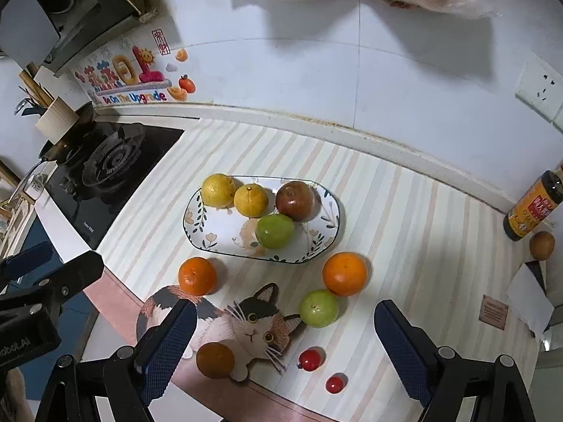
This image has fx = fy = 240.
The direct distance between the cat-shaped mat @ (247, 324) and the oval leaf-patterned plate @ (327, 239) works out to 18 cm.
The physical width of the dark red apple @ (295, 200) comes out to 6 cm.
From the viewpoint of this photo, the darker orange fruit is 29 cm away.
The true width of the green apple @ (275, 230) is 6 cm.
